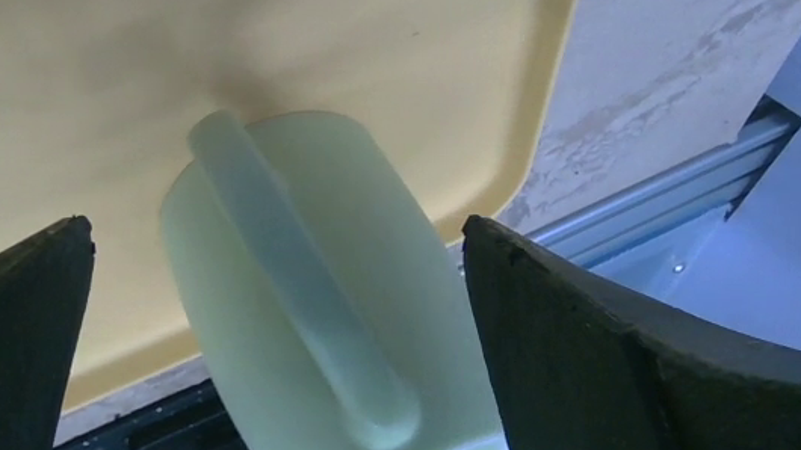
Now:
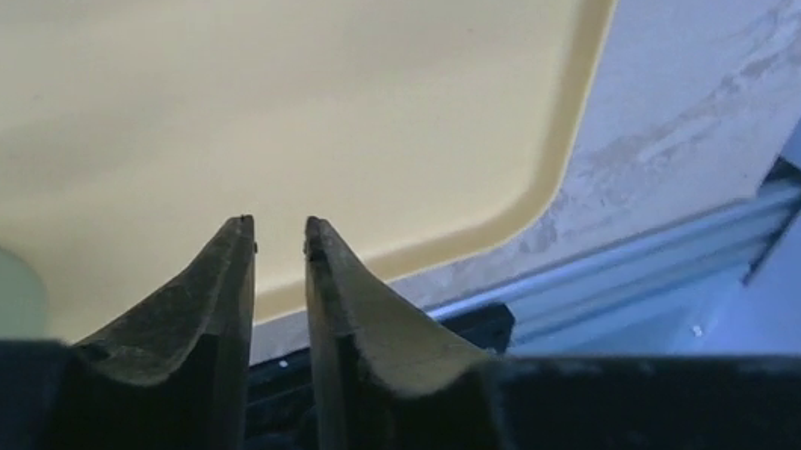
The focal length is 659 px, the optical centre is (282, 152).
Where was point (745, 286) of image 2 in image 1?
[727, 221]
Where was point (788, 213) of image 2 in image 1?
[772, 149]
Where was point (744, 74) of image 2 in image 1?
[724, 30]
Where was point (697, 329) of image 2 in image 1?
[679, 268]
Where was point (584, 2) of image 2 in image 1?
out of view
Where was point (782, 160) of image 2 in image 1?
[766, 99]
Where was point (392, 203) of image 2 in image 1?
hidden
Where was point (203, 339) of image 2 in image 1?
on the gripper
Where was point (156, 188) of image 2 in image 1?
hidden
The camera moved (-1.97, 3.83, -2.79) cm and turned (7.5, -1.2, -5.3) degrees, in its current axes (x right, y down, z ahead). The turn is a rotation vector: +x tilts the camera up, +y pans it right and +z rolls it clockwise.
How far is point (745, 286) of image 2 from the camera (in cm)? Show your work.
Same point in image 1: (727, 221)
Lens distortion: small
Without the rotation = (727, 221) rotated by (-7.5, 1.2, 5.3) degrees = (747, 355)
Parallax in y = 355 - 286 = 69 px
Pixels from centre = 355 - 152 = 203 px
Depth = (focal length × move down - pixels from centre × move ahead) / parallax = (659 × 3.83 - 203 × (-2.79)) / 69 = (2523.97 - (-566.37)) / 69 = 3090.34 / 69 = 44.8 cm
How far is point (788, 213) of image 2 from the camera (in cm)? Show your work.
Same point in image 1: (772, 149)
Lens distortion: small
Without the rotation = (772, 149) rotated by (-7.5, 1.2, 5.3) degrees = (794, 284)
Parallax in y = 284 - 213 = 71 px
Pixels from centre = 284 - 152 = 132 px
Depth = (focal length × move down - pixels from centre × move ahead) / parallax = (659 × 3.83 - 132 × (-2.79)) / 71 = (2523.97 - (-368.28)) / 71 = 2892.25 / 71 = 40.7 cm
